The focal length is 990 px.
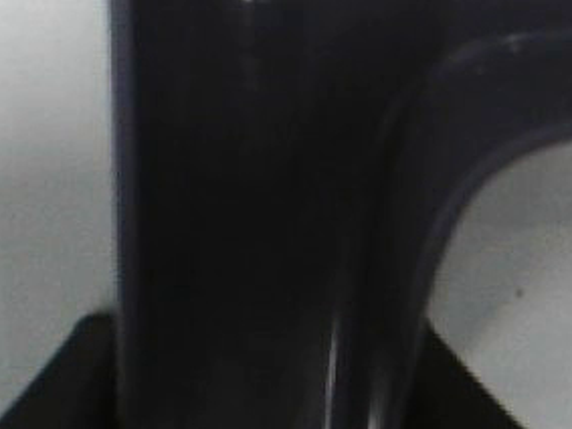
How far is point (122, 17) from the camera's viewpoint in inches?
3.76

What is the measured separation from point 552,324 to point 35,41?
0.210 ft

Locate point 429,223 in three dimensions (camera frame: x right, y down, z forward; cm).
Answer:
(1.5, 0.1, 10.8)

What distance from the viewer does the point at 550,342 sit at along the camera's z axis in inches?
4.53

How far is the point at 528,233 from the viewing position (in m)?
0.109

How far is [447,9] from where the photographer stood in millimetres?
101

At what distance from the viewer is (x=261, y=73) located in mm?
101

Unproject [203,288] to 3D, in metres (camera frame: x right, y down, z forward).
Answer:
(-0.009, 0.008, 0.108)

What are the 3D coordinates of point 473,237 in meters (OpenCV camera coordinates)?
(0.020, 0.002, 0.109)

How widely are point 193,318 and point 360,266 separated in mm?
19

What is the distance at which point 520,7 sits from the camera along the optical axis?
10.2cm

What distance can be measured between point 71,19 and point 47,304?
0.105ft

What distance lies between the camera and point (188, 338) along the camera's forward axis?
10.9cm

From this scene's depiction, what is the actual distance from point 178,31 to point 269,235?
0.024m

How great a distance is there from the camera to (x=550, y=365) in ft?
0.382

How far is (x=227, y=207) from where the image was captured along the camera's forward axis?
0.345ft

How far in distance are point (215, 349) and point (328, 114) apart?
0.029m
